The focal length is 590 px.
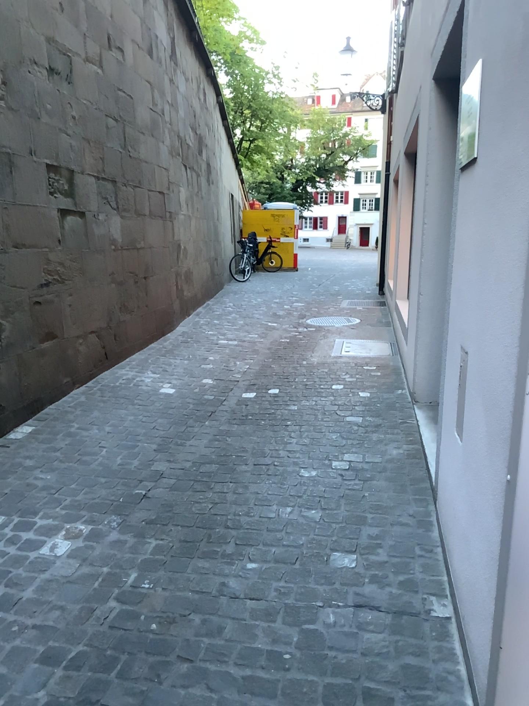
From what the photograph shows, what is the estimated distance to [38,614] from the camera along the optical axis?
1.99 m

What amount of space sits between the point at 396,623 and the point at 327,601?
24 centimetres

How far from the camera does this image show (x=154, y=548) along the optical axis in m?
2.36

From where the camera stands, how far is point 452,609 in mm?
1921

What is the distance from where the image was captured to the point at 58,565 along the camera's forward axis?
88.9 inches

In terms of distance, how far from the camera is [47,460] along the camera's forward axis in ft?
10.5

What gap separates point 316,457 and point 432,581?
1185 millimetres

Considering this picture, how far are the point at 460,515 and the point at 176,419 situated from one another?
2.33 metres

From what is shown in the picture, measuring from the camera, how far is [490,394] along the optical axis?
5.10ft

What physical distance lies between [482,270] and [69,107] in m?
3.82

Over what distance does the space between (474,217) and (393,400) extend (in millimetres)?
2513

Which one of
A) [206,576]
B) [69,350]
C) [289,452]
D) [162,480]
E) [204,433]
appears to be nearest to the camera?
[206,576]

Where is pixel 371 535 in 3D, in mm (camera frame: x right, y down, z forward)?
(442, 772, 2393)

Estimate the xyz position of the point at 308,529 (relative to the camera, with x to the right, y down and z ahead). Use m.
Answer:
(0.19, 0.77, 2.46)

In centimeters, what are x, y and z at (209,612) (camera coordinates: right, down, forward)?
(-18, 89, 196)

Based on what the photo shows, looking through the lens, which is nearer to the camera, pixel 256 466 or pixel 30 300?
pixel 256 466

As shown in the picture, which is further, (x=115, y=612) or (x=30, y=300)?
(x=30, y=300)

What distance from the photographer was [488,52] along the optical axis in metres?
1.56

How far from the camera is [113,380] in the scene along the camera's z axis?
4.66 meters

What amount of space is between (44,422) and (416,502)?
239 centimetres

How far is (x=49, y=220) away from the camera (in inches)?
161

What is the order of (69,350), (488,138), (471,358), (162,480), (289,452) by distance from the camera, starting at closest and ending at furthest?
(488,138) → (471,358) → (162,480) → (289,452) → (69,350)

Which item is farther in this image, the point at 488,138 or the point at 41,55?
the point at 41,55
